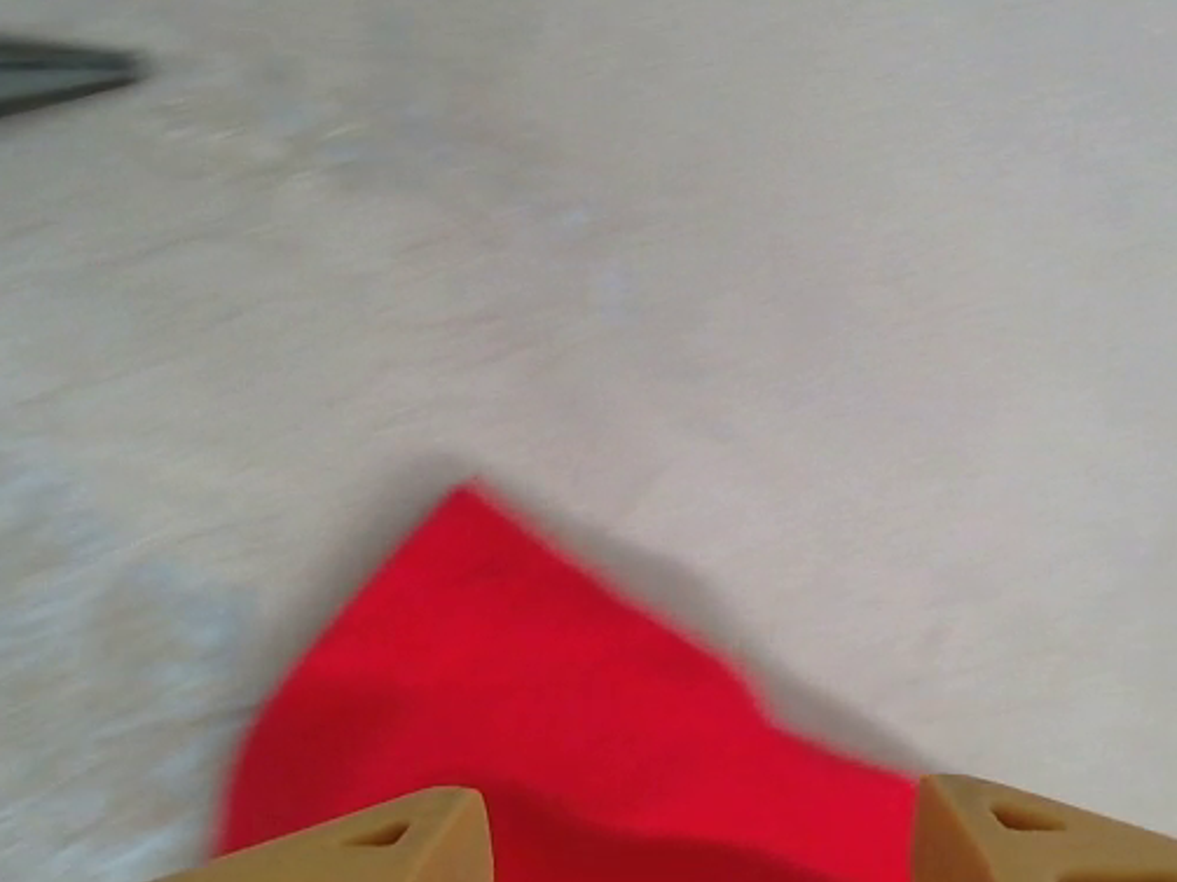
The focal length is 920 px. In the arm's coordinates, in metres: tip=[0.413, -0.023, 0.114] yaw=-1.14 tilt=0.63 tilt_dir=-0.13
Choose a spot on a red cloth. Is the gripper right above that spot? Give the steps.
Red cloth: at (703, 869)
Spot straight below the gripper: (518, 687)
Error right in the picture ~ 0.039 m
Error up in the picture ~ -0.040 m
Picture right, in the arm's axes = (cos(yaw), sin(yaw)) = (cos(-1.14), sin(-1.14)) = (0.418, -0.909)
Picture up, in the arm's axes = (-sin(yaw), cos(yaw)) = (0.909, 0.418)
Move = error right * picture right + error up * picture up = 0.039 * (0.418, -0.909) + (-0.040) * (0.909, 0.418) = (-0.020, -0.052) m
Goal = tip + move = (0.413, -0.023) + (-0.020, -0.052) = (0.393, -0.075) m
Length of the move = sqrt((-0.020)**2 + (-0.052)**2) = 0.056 m
Lined up (within 0.02 m)? 0.056 >= 0.02, so no
